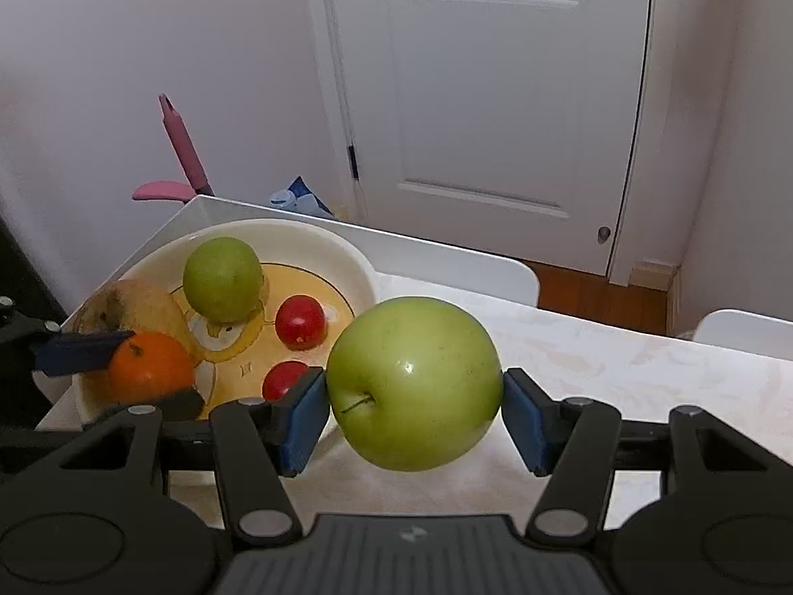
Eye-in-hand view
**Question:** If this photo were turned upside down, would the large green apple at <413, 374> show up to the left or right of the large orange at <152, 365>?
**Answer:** Left

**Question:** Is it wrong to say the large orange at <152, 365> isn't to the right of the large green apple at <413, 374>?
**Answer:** No

